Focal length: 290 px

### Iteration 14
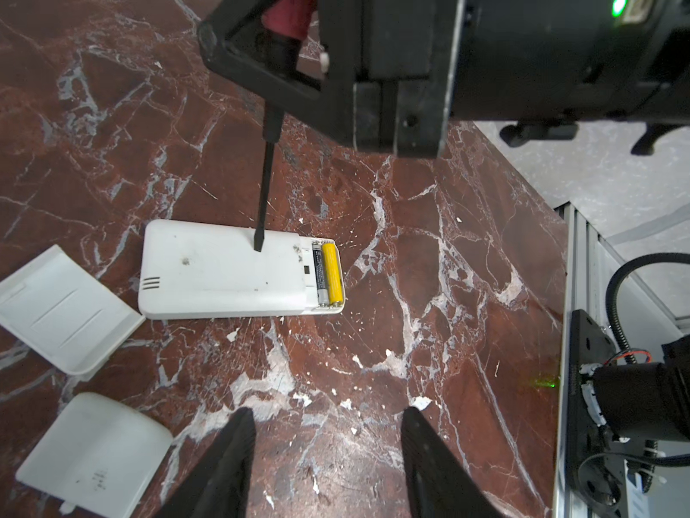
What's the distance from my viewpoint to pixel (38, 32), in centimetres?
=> 18.2
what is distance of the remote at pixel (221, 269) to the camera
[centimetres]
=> 17.0
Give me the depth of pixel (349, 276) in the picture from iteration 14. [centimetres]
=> 23.6

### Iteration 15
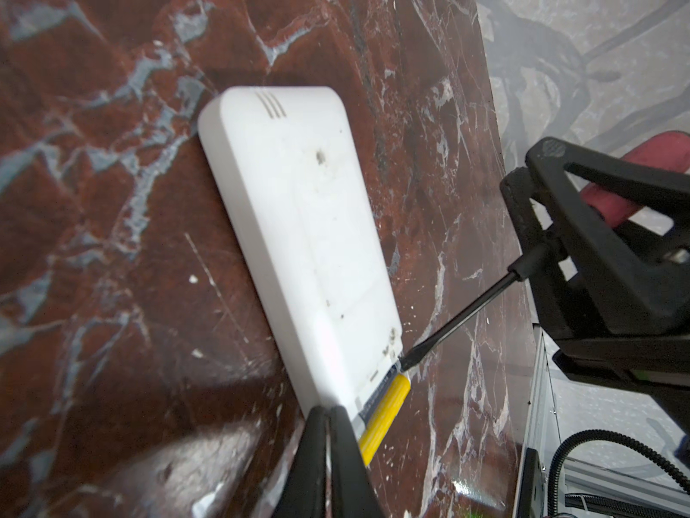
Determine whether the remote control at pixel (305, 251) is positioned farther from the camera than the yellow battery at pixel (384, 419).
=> No
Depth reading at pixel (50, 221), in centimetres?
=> 5.5
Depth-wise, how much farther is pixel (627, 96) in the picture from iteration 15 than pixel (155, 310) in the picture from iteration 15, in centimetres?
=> 29.4
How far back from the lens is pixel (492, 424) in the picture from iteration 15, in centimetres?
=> 27.1
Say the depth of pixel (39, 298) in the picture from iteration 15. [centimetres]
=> 5.3
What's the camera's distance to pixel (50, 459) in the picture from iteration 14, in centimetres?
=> 11.7
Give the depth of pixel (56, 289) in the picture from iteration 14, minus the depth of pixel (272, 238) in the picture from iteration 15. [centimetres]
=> 5.9
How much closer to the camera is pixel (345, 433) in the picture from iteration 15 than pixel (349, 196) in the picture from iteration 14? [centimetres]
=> 19.1
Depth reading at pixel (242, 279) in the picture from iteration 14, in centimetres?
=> 17.4
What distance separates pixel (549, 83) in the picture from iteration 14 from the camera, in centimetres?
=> 8.9
